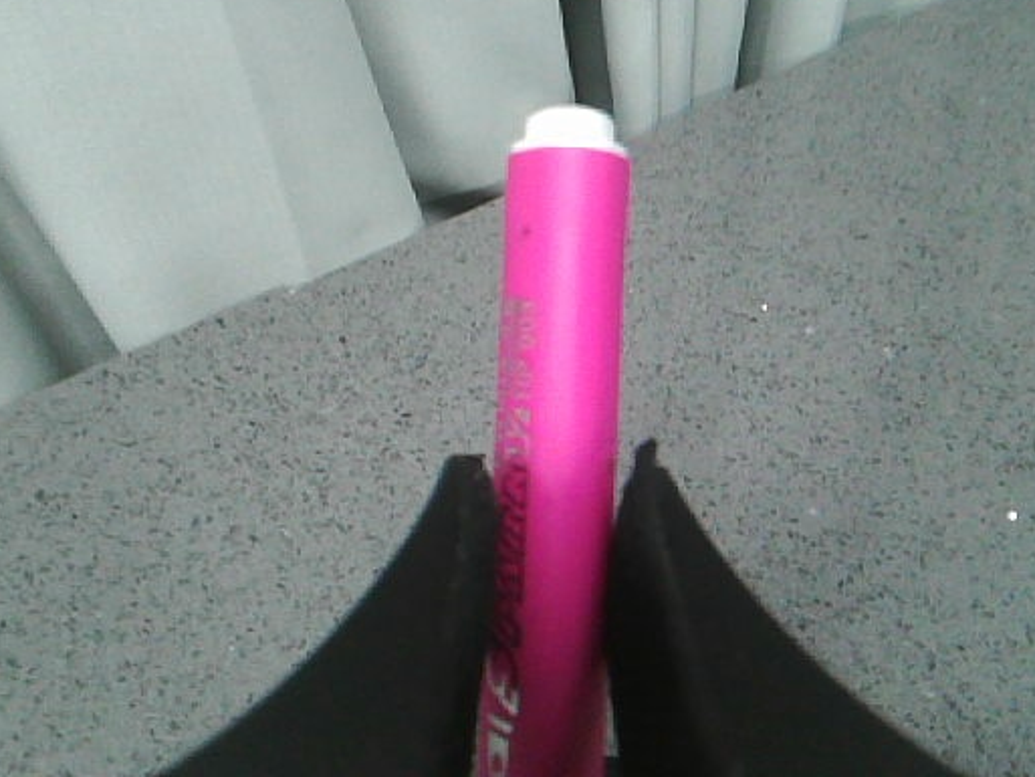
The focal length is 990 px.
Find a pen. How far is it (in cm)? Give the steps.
Position in the image: (565, 352)
Endpoints: (496, 439), (615, 445)
Size in pixels = sqrt((615 - 496)**2 + (445 - 439)**2) = 119 px
Physical size ~ 1.2 cm
Distance from the camera = focal length * physical size / size in pixels = 990 * 1.2 / 119 = 10.0 cm
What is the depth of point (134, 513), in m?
0.308
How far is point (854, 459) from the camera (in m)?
0.321
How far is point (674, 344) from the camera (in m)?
0.360
